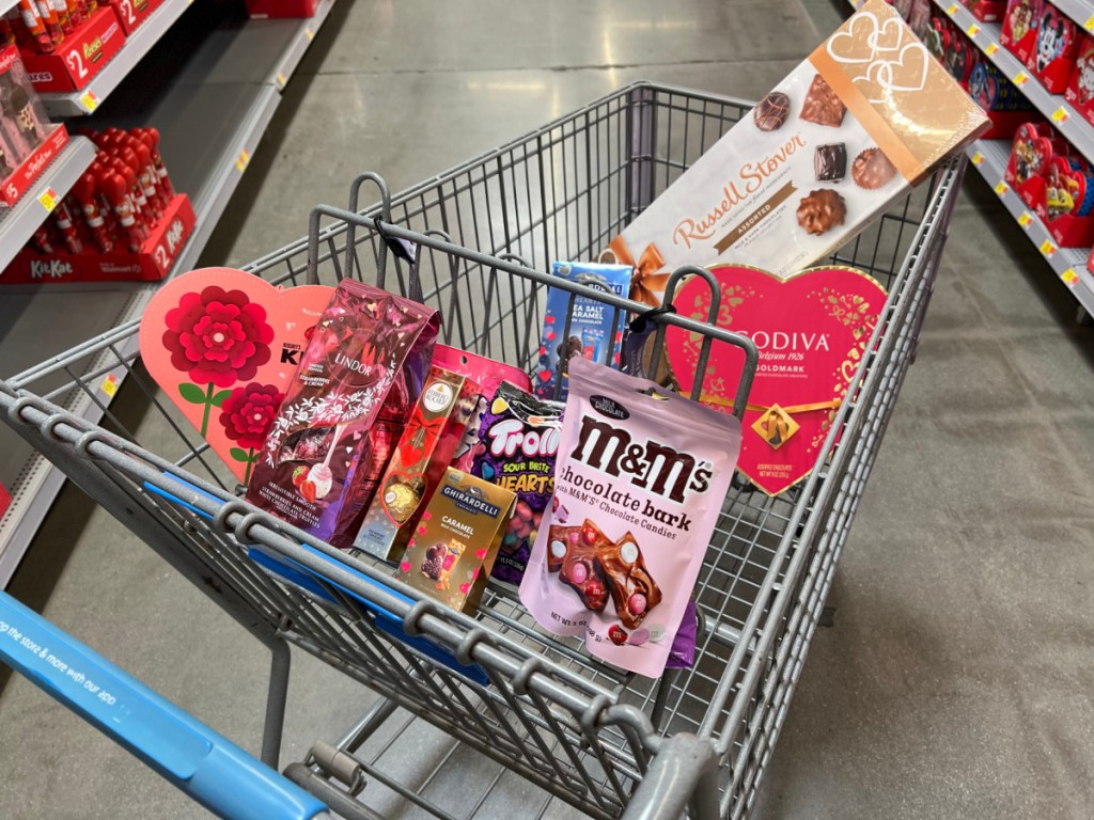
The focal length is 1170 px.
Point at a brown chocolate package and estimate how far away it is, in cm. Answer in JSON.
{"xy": [345, 412], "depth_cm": 90.9}
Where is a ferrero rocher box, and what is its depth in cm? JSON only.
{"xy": [417, 462], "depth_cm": 91.1}
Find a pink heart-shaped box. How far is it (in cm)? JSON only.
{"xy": [790, 359], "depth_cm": 101.9}
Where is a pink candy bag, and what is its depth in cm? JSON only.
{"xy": [628, 515], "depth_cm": 83.6}
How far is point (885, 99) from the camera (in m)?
1.077
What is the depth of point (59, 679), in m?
0.622
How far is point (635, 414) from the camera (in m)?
0.836
